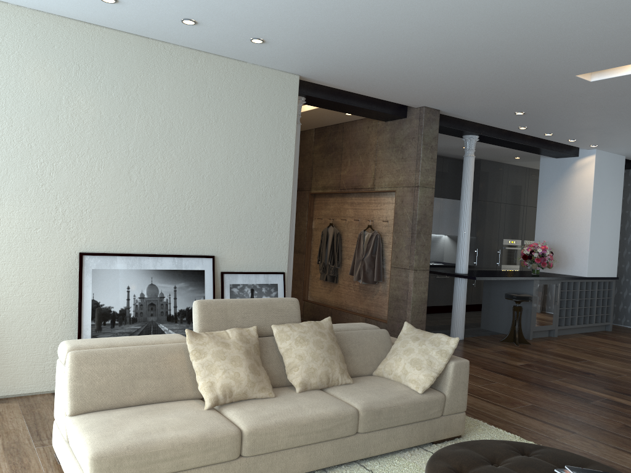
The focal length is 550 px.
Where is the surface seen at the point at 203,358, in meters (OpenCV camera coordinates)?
(-0.67, 0.73, 3.25)

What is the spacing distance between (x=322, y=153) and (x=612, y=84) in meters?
4.13

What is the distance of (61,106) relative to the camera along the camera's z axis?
4336 mm

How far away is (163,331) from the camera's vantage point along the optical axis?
15.6 ft

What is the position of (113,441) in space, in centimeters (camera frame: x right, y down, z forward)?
(-96, 98, 260)

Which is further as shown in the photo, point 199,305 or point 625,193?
point 625,193

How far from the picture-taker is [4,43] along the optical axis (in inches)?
161

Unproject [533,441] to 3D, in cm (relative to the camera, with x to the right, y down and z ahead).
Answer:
(159, 150, 400)

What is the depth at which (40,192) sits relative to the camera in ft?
14.1

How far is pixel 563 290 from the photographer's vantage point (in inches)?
336

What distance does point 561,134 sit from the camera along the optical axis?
775 centimetres

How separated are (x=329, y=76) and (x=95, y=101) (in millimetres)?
2272

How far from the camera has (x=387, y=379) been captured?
3.96 meters

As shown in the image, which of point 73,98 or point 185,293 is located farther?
point 185,293

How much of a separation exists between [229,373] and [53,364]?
1.98 metres

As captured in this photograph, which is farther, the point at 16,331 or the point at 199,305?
the point at 16,331

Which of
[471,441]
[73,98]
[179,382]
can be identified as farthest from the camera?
[73,98]

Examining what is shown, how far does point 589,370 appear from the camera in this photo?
6.36 metres

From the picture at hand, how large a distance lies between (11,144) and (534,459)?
162 inches

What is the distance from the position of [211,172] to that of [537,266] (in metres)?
5.69

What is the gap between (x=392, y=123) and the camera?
7022mm

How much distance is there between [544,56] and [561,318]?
205 inches

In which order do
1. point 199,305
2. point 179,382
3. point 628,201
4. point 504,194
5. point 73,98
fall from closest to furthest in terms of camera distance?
point 179,382
point 199,305
point 73,98
point 628,201
point 504,194
